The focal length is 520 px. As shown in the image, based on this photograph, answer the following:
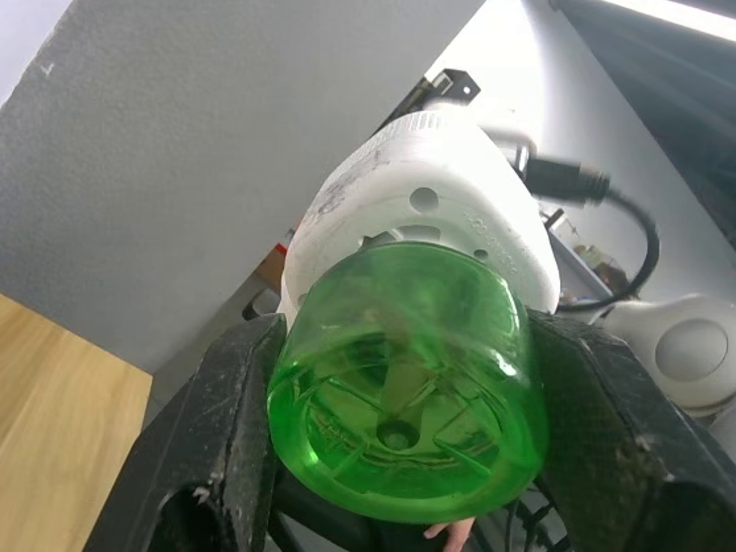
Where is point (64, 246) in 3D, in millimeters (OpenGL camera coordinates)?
(-425, 42, -718)

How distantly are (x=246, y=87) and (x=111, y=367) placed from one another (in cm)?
39.0

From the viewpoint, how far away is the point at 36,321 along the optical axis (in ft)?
1.642

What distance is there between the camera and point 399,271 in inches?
3.54

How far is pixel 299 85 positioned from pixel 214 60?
0.113 meters

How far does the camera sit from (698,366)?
0.857 feet

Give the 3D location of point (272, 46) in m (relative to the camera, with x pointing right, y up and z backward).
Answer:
(-0.123, 0.294, -0.672)

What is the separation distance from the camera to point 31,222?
0.690m

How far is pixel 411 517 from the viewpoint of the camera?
0.293 feet

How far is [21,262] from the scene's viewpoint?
0.713m

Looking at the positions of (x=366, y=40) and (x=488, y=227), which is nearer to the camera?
(x=488, y=227)

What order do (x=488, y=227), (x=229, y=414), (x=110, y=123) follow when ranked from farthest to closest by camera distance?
(x=110, y=123) → (x=488, y=227) → (x=229, y=414)

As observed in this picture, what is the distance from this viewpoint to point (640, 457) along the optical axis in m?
0.061

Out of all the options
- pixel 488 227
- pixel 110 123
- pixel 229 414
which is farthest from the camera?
pixel 110 123

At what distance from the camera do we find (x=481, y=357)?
75 millimetres

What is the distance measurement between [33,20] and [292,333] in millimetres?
589

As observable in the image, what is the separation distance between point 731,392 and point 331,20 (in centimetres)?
62.5

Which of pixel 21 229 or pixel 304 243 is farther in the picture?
pixel 21 229

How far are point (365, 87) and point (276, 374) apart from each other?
72.0 centimetres

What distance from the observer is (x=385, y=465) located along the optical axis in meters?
0.089

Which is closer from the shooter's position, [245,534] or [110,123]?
[245,534]

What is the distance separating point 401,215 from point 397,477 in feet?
0.171

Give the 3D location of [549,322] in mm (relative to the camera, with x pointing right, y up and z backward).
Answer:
(30, -8, -87)
